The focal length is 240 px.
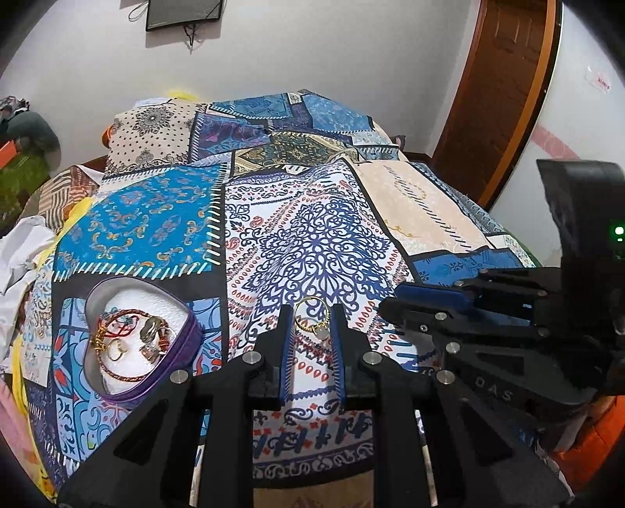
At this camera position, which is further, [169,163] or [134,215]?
[169,163]

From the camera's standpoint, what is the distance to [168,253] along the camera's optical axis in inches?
8.32

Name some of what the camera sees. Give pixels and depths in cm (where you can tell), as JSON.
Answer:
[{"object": "wooden door", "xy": [504, 86]}, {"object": "dark screen", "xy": [183, 14]}, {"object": "gold ring", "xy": [310, 319]}, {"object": "heart-shaped purple jewelry box", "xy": [116, 344], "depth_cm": 12.1}, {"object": "patchwork bedspread", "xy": [312, 242], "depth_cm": 19.0}]

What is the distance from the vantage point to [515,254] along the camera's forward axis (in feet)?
0.825

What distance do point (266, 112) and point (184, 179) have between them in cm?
45.0

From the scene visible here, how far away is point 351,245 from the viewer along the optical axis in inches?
7.59

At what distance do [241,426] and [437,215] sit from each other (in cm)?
31.8

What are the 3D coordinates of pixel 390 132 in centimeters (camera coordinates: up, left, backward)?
(97.8, -62.9, -172.2)

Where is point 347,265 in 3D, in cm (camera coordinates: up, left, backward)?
(-1.0, -2.5, -17.9)

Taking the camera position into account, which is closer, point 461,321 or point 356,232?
point 461,321

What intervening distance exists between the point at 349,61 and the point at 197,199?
4.940 feet

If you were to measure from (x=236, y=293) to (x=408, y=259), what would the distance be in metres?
0.151

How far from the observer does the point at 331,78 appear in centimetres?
123.7

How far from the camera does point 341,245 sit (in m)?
0.192

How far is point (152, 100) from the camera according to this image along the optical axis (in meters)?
0.476

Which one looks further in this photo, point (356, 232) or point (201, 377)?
point (356, 232)

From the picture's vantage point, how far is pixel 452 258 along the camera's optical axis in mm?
200

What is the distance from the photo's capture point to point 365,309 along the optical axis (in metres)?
0.158
